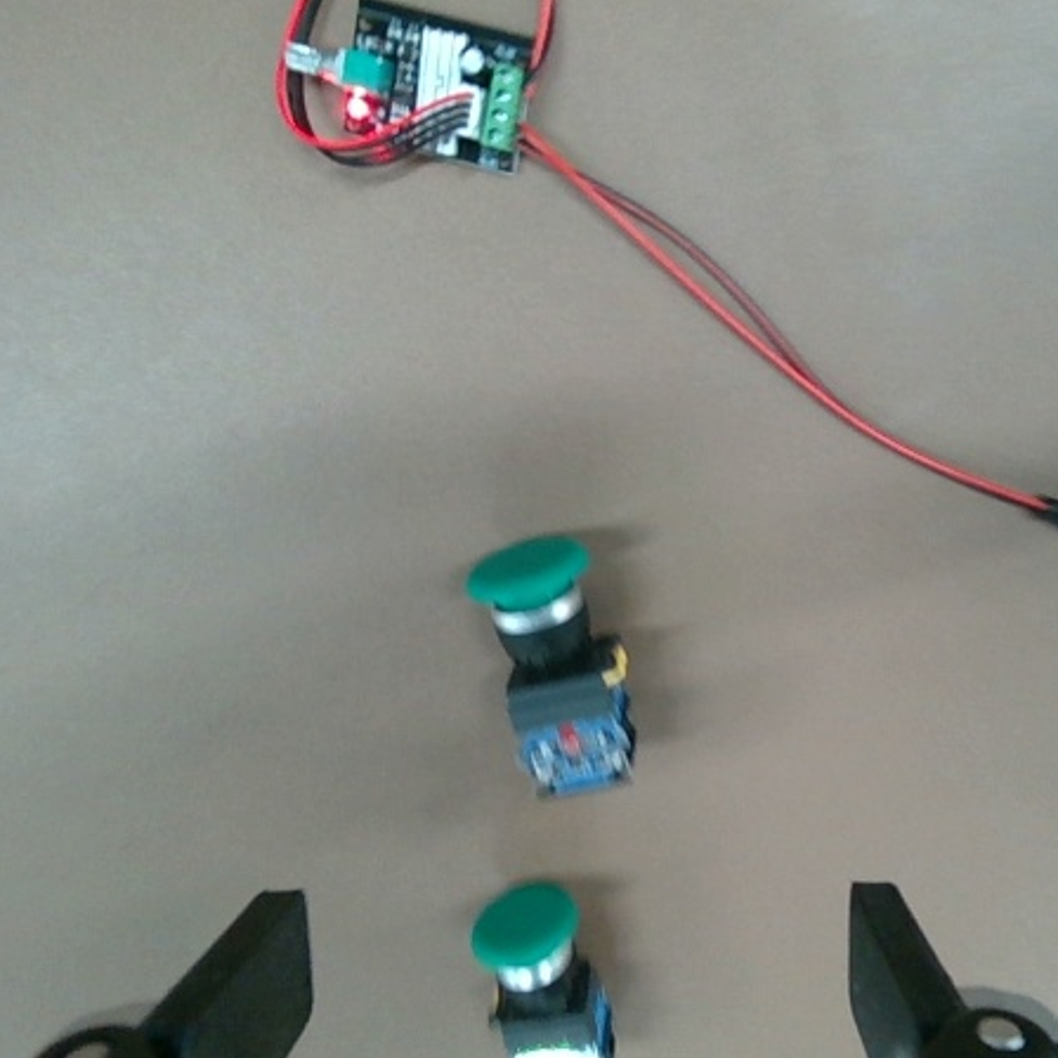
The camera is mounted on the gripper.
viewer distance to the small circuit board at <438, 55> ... 24.3 centimetres.
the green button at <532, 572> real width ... 3.7 centimetres.
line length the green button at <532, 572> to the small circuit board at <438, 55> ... 14.4 centimetres.
